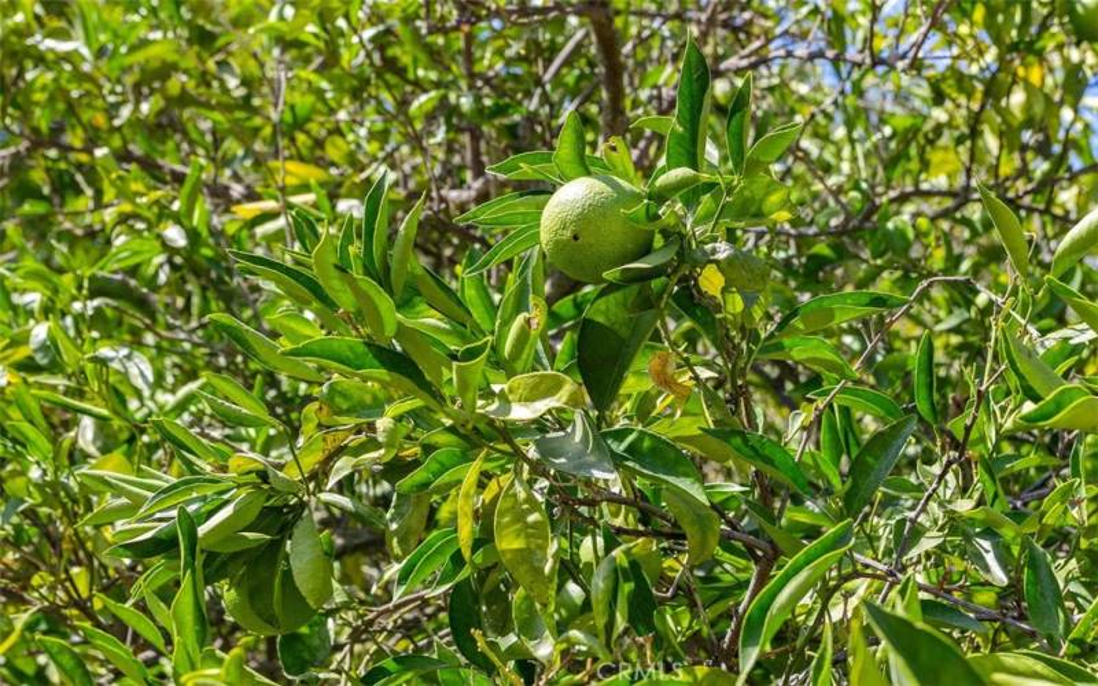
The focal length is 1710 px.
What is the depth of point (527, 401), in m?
0.84
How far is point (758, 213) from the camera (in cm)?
92.3
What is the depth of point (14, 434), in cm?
128.9
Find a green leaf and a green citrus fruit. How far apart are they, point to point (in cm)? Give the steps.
Green leaf: pixel (188, 600), depth ≈ 86.0 cm
Green citrus fruit: pixel (593, 228), depth ≈ 88.8 cm
Difference across the image ≈ 27.8 cm
Depth difference = 88.8 − 86.0 = 2.8 cm
Straight-line distance = √(difference across the image² + depth difference²) = √(27.8² + 2.8²) = 27.9 cm
